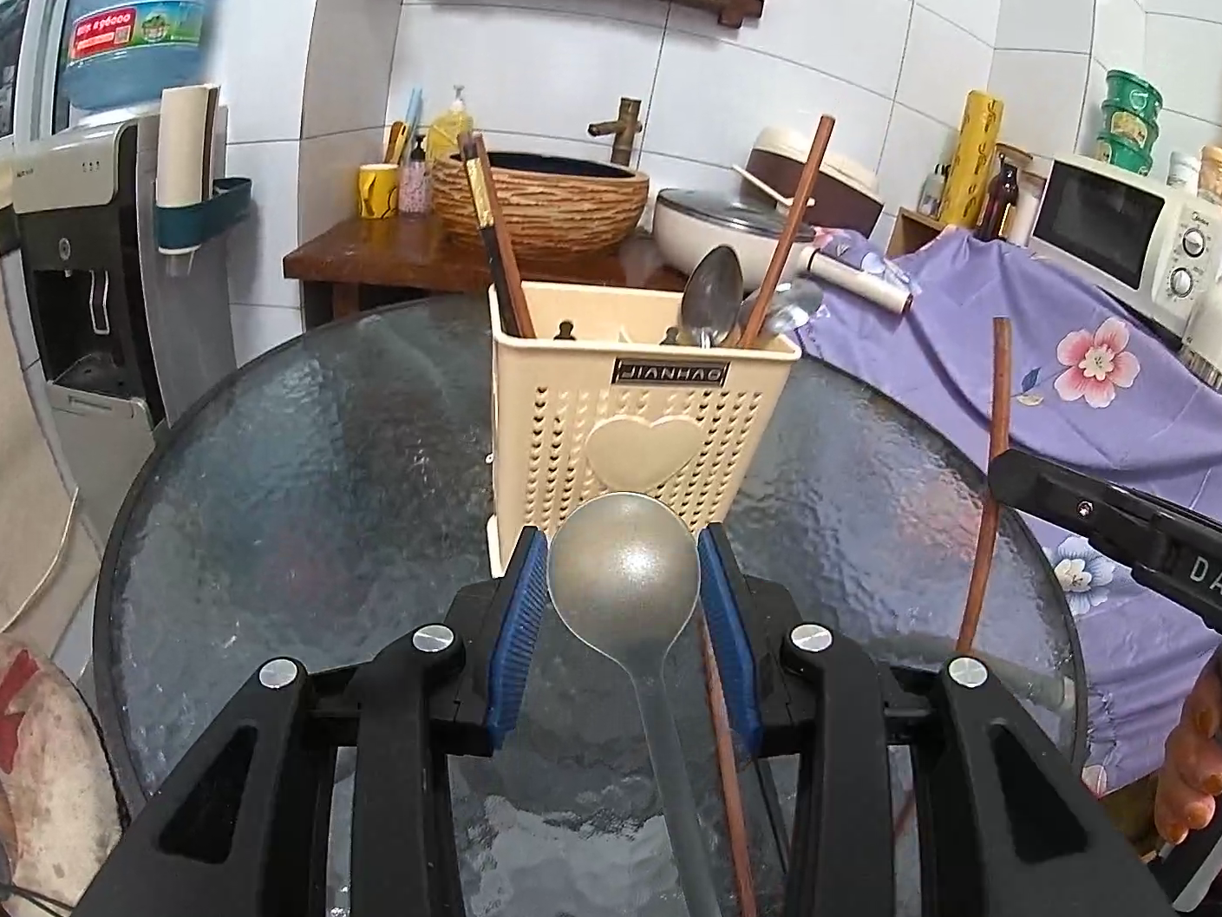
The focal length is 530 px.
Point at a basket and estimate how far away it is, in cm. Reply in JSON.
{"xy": [604, 410], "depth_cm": 23.1}
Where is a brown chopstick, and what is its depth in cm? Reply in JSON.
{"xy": [826, 121], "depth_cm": 23.7}
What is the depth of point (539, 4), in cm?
90.7
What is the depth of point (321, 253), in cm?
73.1
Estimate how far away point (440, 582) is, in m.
0.28
